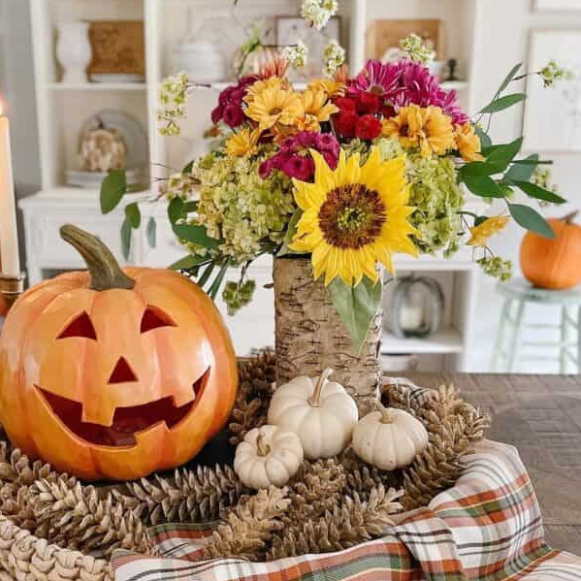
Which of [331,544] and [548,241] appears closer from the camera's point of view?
[331,544]

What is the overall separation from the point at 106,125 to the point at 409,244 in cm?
256

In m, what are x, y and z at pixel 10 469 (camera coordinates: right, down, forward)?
(-0.27, 0.17, 0.75)

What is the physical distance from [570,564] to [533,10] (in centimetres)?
268

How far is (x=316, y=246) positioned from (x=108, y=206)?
310 millimetres

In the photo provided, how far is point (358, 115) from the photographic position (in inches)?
31.1

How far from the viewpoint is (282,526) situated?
68 centimetres

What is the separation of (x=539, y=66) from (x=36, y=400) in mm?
2704

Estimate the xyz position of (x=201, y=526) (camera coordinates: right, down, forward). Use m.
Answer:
(-0.08, 0.22, 0.75)

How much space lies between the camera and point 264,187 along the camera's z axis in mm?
777

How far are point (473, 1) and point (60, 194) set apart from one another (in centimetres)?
157

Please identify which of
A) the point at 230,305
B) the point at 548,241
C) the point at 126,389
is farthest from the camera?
the point at 548,241

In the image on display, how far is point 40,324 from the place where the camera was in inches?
30.9

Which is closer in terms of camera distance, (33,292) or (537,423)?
(33,292)

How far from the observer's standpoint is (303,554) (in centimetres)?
66

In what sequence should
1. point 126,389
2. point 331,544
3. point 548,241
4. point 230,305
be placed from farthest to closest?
1. point 548,241
2. point 230,305
3. point 126,389
4. point 331,544

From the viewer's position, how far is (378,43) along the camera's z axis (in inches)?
118

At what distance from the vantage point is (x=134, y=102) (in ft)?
10.1

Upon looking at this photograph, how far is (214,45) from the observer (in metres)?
2.99

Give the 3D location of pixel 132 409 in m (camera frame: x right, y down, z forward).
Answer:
(-0.16, 0.12, 0.80)

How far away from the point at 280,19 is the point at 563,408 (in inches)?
85.0

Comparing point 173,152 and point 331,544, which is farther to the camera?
point 173,152

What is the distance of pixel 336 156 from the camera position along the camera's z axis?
751 millimetres
